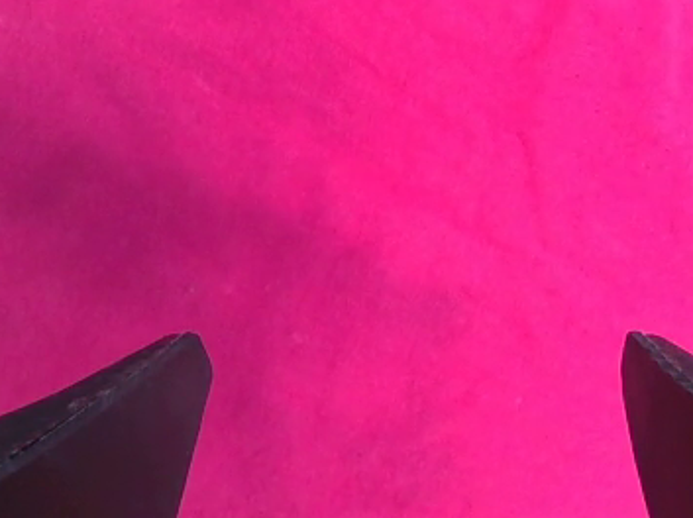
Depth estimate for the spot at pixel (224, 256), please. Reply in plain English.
8.0 inches from the camera.
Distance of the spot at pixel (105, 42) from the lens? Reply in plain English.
The camera is 7.3 inches from the spot at pixel (105, 42).
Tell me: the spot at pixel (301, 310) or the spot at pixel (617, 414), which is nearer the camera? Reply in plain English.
The spot at pixel (301, 310) is in front.
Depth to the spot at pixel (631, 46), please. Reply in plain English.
Around 9.1 inches.
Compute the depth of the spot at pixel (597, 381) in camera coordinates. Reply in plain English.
The spot at pixel (597, 381) sits about 9.9 inches away.
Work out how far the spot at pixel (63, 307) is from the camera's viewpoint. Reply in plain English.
That's 7.6 inches.
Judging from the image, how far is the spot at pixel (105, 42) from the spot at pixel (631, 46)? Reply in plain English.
They're about 6.0 inches apart.
